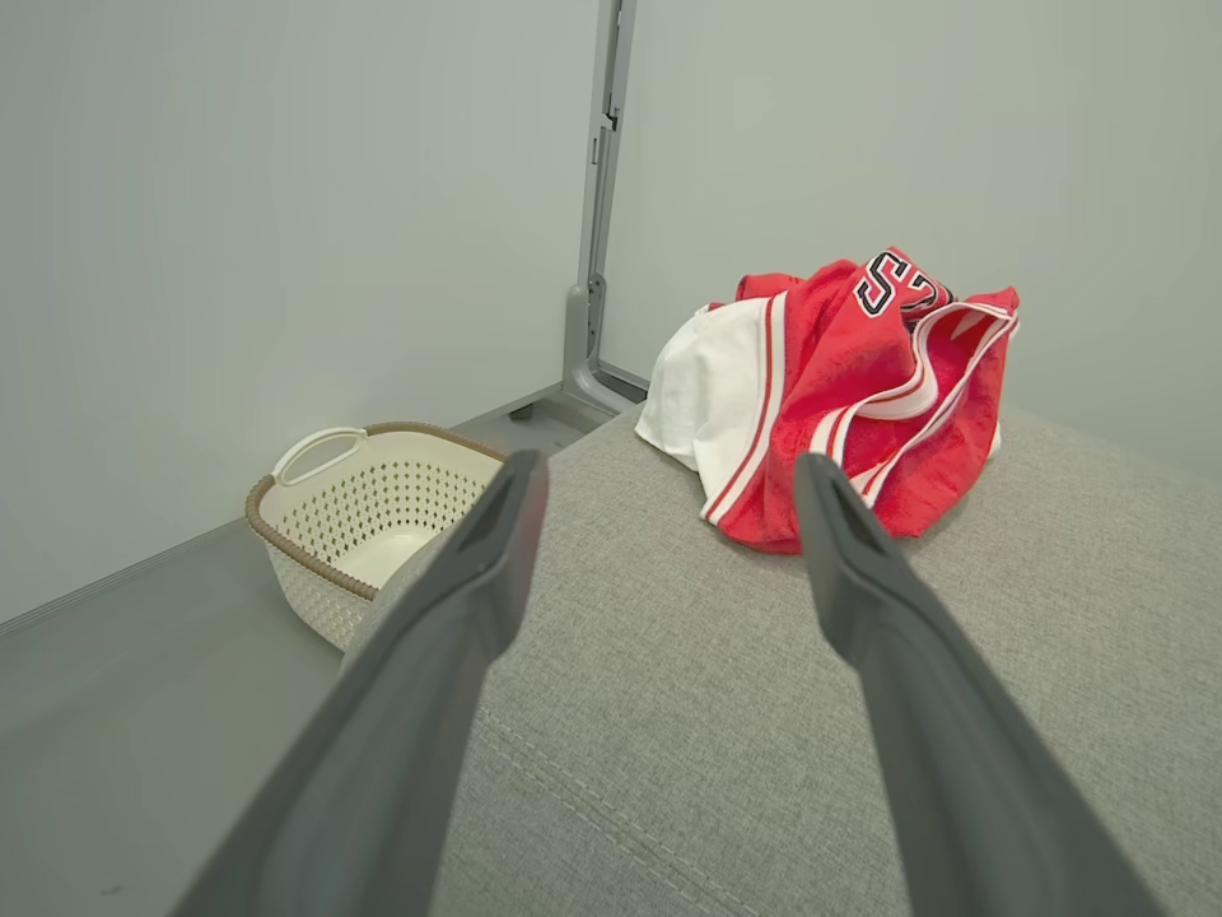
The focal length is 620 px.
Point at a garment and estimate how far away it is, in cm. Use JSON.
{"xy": [840, 367], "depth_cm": 30.8}
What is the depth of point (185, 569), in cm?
66.1
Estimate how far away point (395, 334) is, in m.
0.742
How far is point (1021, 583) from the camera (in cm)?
31.2
